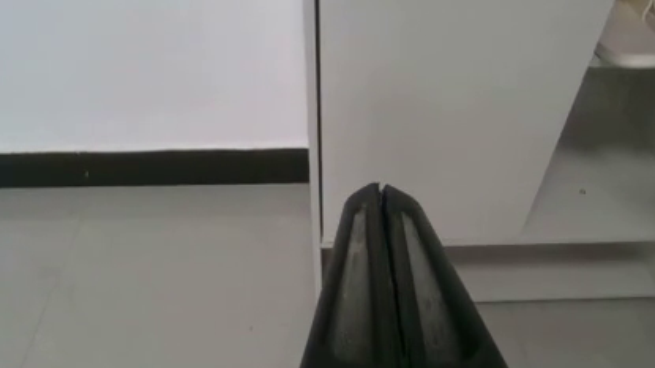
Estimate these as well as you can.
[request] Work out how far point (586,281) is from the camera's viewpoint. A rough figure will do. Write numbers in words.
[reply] six hundred sixty-two millimetres
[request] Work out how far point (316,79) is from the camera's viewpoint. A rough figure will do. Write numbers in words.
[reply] four hundred nineteen millimetres
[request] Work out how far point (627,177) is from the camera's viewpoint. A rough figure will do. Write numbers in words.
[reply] six hundred thirty-two millimetres
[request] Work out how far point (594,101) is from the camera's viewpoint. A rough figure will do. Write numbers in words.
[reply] seven hundred twenty-nine millimetres
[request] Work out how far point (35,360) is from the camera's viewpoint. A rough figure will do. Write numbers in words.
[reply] five hundred ninety-six millimetres
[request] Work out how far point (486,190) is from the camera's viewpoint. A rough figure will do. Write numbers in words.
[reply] five hundred twelve millimetres
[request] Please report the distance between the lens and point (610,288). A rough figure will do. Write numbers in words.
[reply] six hundred fifty-seven millimetres
